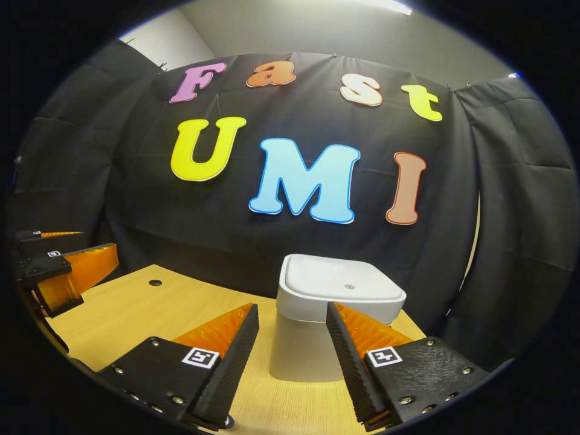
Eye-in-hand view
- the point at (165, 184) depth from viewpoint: 66.0 centimetres.
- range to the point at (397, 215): 62.5 centimetres.
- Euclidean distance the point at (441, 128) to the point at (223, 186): 97.5 centimetres.
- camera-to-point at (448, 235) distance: 58.2 centimetres.
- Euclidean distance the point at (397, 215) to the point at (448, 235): 26.9 centimetres.
